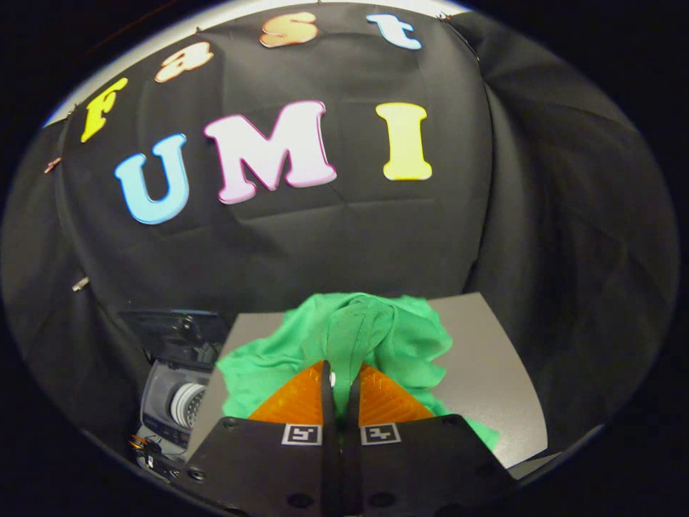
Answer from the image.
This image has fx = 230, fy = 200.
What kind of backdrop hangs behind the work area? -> A black fabric curtain with colourful letters on it hangs behind the work area.
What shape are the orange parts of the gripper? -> The orange parts look roughly triangular.
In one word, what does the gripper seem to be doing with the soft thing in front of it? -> Grasping
Does the grey tabletop at (495, 366) fall at a range of less than 10 centimetres from the camera? Answer yes or no. -> No.
